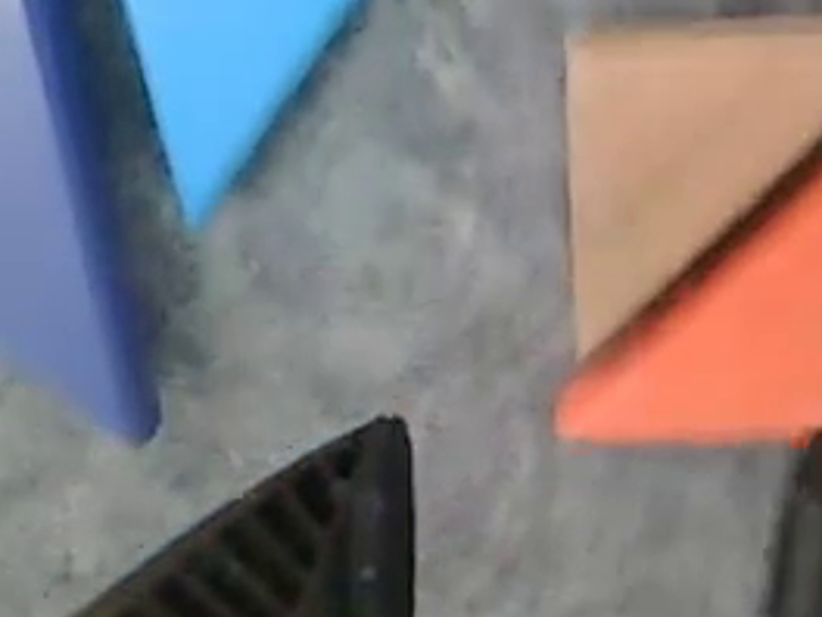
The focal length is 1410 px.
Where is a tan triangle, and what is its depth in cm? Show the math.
Location: (695, 141)
Opposite edges: (597, 28), (759, 201)
Apparent span = √((759 - 597)² + (201 - 28)²) = 237 px
Real span ≈ 2.5 cm
Distance from the camera = focal length × real span / apparent span = 1410 × 2.5 / 237 = 14.9 cm
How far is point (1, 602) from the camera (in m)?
0.18
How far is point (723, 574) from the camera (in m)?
0.17
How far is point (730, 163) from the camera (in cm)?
14.4
